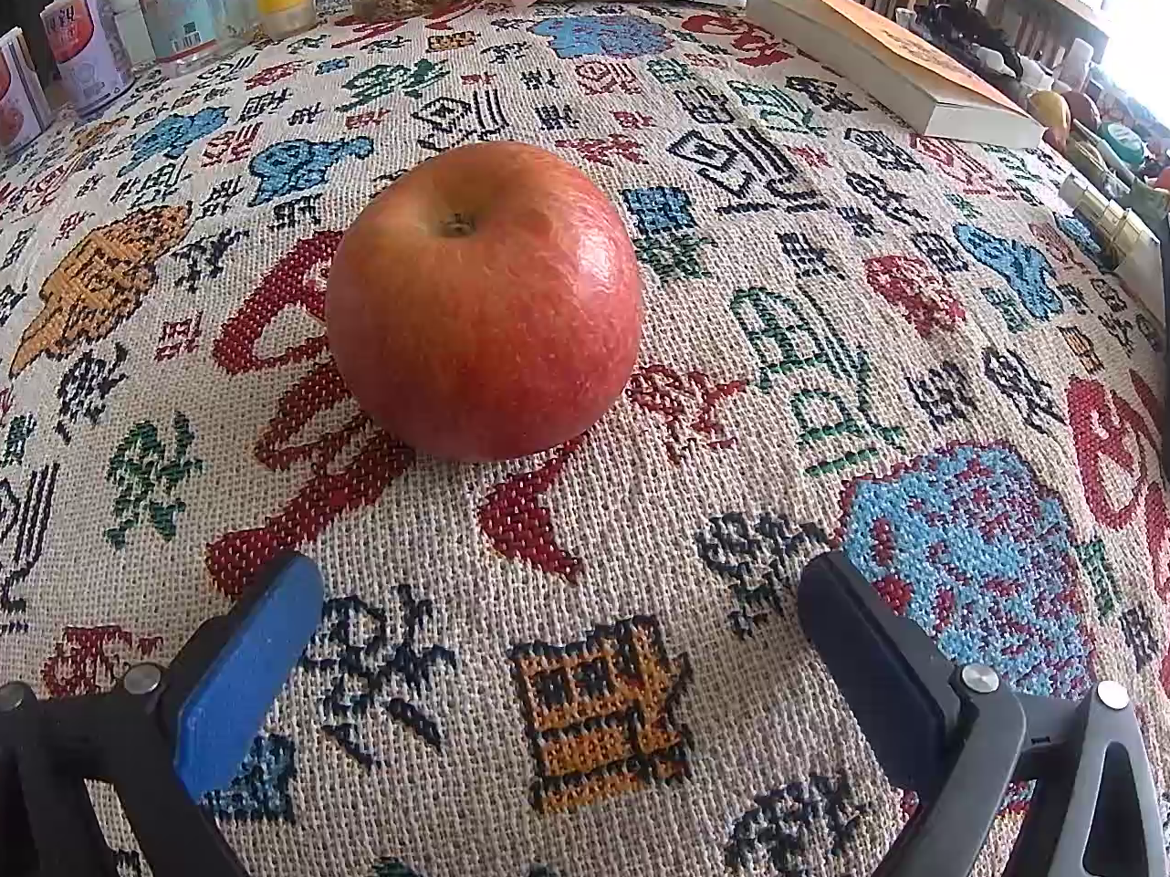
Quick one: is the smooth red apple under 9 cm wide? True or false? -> true
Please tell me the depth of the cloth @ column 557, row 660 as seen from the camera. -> Around 10.0 cm.
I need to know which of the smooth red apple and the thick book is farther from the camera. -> Looks like the thick book.
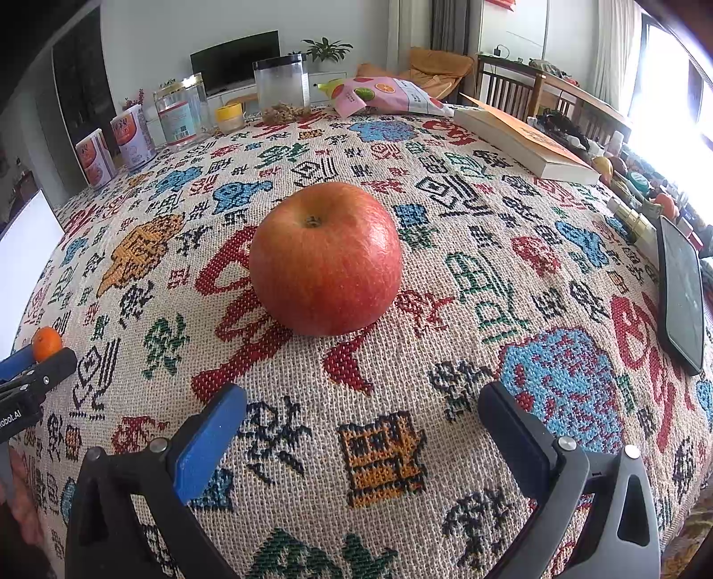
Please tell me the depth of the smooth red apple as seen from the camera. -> Around 9.2 cm.
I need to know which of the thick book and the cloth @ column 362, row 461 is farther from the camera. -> Looks like the thick book.
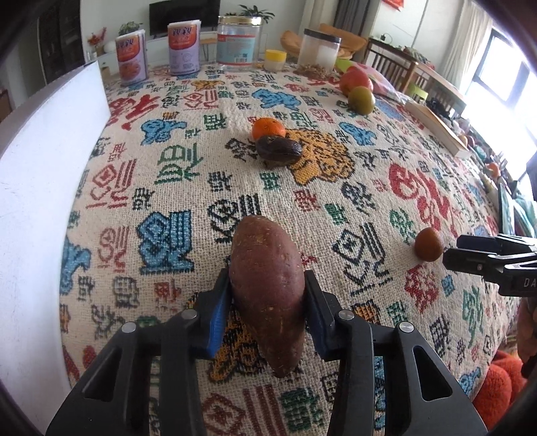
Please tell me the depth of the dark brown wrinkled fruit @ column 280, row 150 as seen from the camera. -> Around 16.3 cm.
